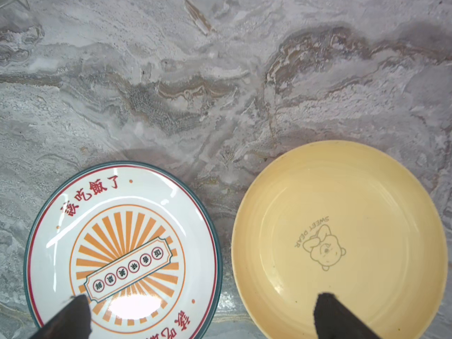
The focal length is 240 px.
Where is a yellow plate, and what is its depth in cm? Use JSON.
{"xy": [340, 248], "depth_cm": 24.6}
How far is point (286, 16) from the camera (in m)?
0.269
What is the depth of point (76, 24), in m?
0.278
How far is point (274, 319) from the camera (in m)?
0.235
